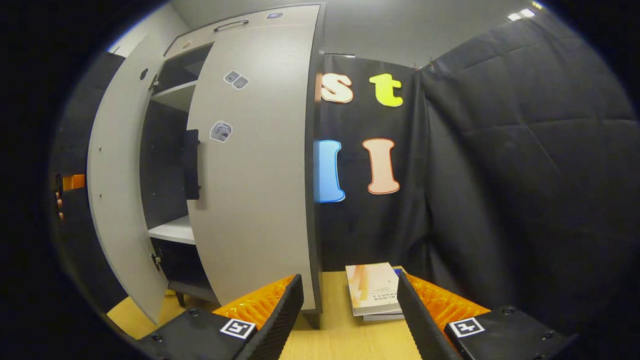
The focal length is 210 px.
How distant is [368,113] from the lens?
0.966m

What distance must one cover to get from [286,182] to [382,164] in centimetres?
67.1

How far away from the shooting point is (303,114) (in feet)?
1.261

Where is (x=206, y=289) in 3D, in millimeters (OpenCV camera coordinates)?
(-380, 377, 465)

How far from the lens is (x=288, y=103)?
0.382 m

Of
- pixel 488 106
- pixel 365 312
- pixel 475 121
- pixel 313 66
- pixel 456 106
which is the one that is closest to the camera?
pixel 313 66

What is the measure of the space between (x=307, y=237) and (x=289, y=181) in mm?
140

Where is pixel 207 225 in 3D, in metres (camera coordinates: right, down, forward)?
(-0.269, 0.113, 0.403)

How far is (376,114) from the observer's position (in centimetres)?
97.2

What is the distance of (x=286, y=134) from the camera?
1.270 ft

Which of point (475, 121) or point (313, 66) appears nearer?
point (313, 66)

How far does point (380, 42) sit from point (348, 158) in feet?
3.447

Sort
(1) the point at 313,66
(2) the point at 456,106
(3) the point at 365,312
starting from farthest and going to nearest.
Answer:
(2) the point at 456,106, (3) the point at 365,312, (1) the point at 313,66

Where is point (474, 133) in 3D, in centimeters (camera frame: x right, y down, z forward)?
(65.6, -24.6, 64.9)

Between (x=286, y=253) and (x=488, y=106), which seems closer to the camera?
(x=286, y=253)

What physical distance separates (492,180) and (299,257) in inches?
30.16

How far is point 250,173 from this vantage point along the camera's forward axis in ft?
1.289

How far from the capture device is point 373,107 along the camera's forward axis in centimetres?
97.5

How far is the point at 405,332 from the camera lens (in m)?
0.400

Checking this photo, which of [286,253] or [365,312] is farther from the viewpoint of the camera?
[365,312]

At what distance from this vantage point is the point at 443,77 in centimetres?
78.5

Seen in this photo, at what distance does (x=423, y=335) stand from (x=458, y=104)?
1.024 metres

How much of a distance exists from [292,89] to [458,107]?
31.78 inches
